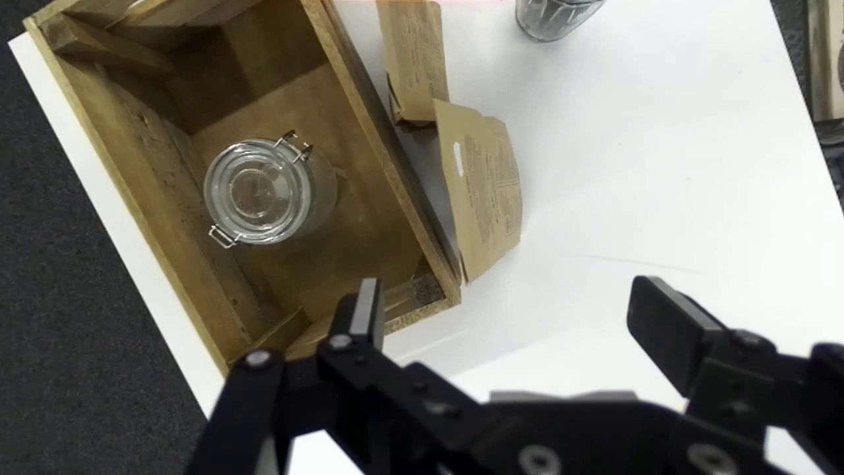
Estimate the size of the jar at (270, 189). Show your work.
Actual span ~ 12.4 cm
Endpoints: (206, 203), (335, 176)
Apparent span = sqrt((335 - 206)**2 + (203 - 176)**2) = 132 px
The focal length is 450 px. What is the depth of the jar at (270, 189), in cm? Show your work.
Distance = focal length * actual span / apparent span = 450 * 12.4 / 132 = 42.3 cm
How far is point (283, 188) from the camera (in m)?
0.402
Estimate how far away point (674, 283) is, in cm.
48.6
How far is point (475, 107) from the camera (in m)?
0.477
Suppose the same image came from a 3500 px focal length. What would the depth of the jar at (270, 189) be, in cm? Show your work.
Distance = focal length * actual span / apparent span = 3500 * 12.4 / 132 = 328.8 cm
